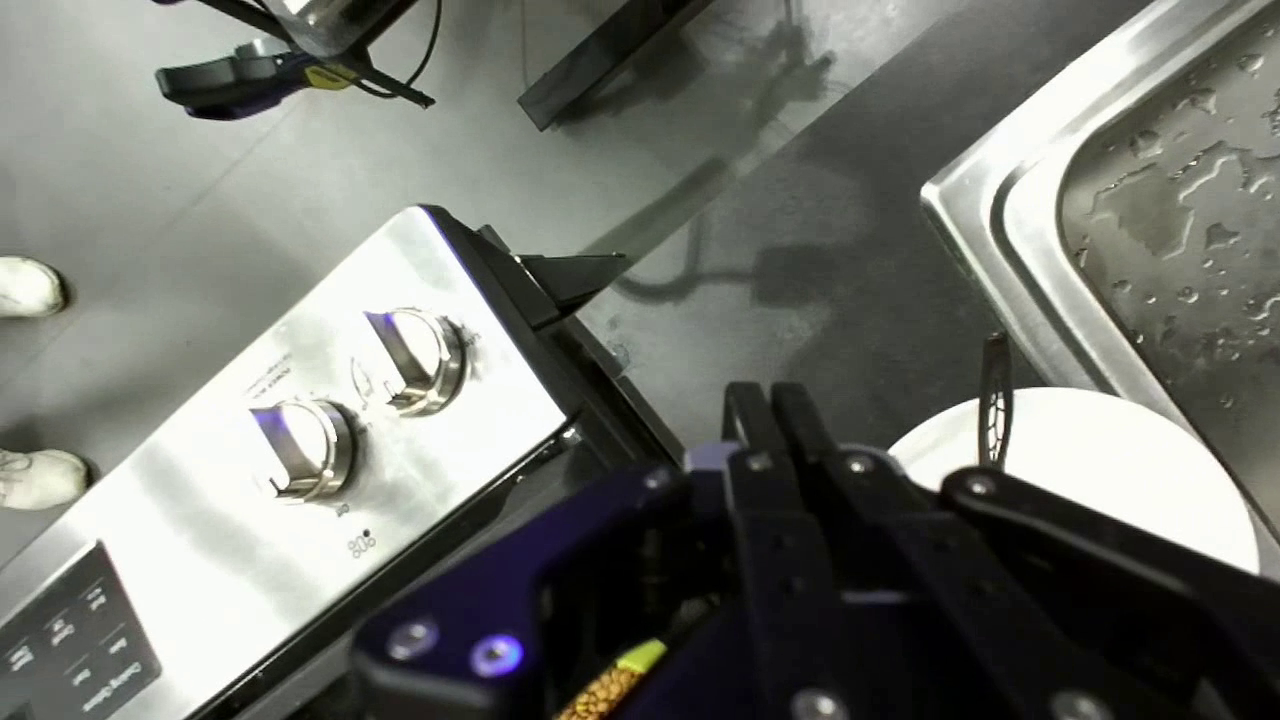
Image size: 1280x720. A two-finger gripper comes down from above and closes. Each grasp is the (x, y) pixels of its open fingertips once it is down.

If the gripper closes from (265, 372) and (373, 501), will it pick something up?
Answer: Yes

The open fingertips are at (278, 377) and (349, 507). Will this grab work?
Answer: Yes

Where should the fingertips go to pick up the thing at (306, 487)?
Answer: [[295, 528], [333, 369]]

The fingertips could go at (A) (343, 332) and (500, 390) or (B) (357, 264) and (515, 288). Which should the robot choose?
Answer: A

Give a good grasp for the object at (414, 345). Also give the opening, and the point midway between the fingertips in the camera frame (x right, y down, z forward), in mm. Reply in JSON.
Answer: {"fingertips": [[409, 439], [426, 290]], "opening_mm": 70, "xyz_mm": [-103, 2, 340]}

